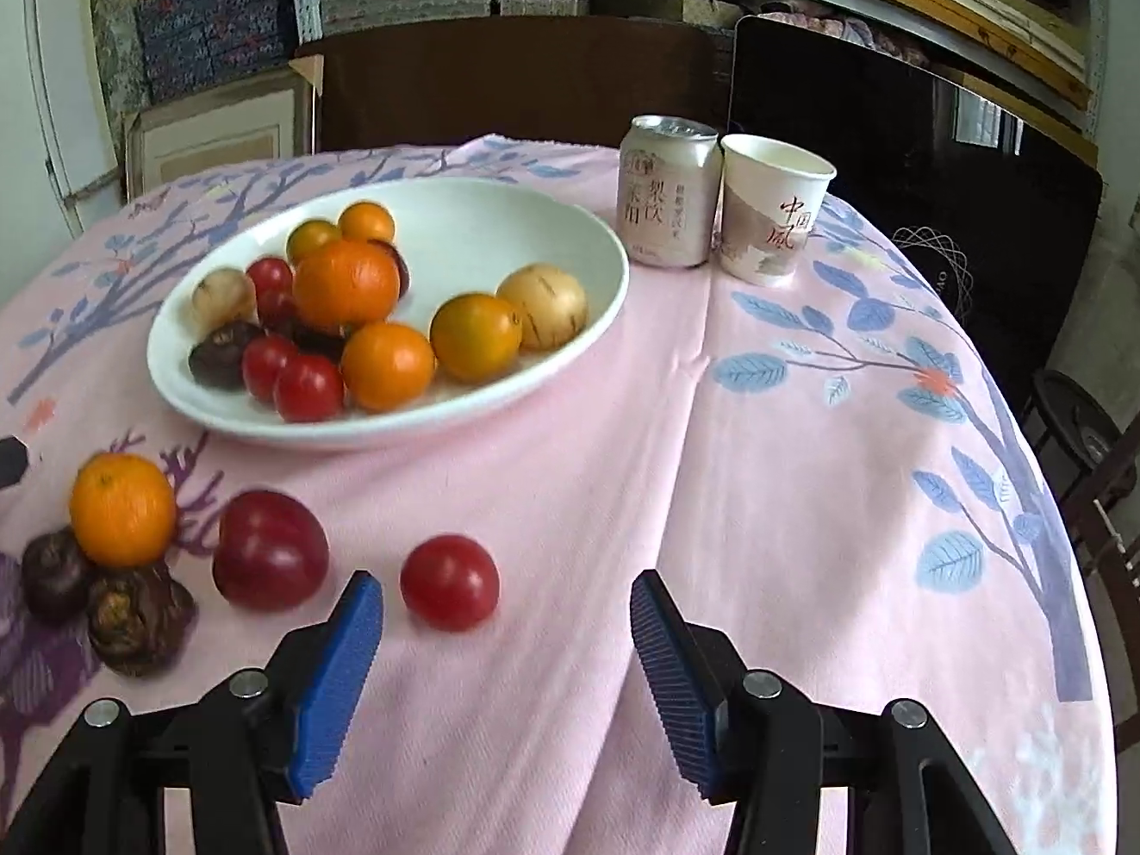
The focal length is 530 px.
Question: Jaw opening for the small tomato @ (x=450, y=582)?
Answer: 3.0 cm

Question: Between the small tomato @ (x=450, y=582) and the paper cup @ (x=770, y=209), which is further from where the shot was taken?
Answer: The paper cup

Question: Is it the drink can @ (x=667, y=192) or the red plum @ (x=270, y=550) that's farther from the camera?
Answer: The drink can

